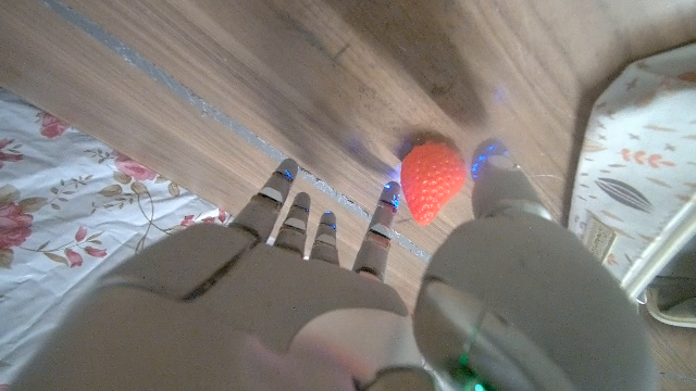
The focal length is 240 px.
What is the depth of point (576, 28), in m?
0.10
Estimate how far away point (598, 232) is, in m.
0.14
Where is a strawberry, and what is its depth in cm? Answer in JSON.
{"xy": [432, 181], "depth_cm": 14.1}
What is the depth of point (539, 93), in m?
0.12
